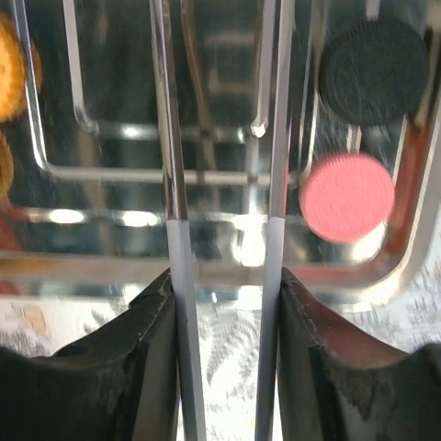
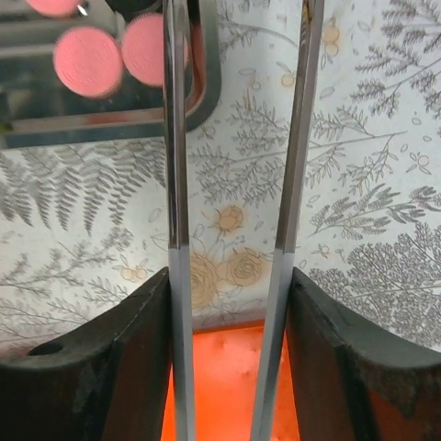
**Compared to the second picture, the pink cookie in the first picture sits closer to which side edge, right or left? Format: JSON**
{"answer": "right"}

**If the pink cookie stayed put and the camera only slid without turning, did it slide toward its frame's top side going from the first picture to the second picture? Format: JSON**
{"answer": "no"}

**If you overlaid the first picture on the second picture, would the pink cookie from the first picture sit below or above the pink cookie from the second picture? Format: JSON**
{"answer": "below"}

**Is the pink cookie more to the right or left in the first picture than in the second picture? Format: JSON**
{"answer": "right"}

